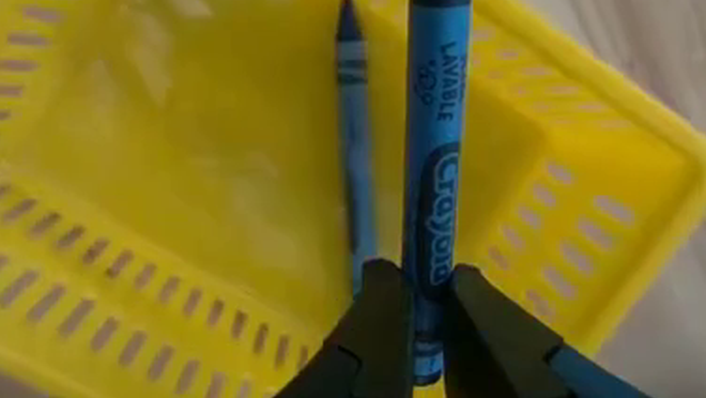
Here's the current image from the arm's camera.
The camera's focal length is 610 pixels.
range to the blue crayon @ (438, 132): 9 centimeters
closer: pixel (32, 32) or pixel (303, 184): Pixel (32, 32)
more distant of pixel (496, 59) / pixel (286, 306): Pixel (286, 306)
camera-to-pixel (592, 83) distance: 12 centimeters
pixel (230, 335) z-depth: 16 centimeters
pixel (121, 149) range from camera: 17 centimeters
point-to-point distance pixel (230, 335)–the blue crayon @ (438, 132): 10 centimeters
